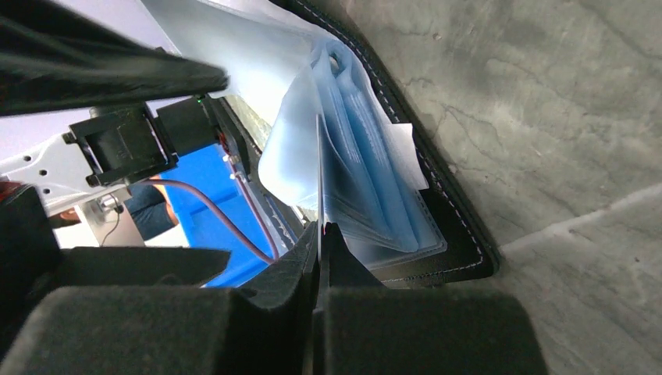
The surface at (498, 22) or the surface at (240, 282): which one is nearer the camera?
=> Going with the surface at (498, 22).
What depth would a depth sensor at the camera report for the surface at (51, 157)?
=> Roughly 33.2 cm from the viewpoint.
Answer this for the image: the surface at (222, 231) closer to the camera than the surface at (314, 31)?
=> No
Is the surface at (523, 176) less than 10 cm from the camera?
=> Yes
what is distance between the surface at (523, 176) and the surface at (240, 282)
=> Roughly 52.8 cm.
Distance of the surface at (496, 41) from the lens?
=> 6.3 cm from the camera.
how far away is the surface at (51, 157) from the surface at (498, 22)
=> About 41.4 cm apart.
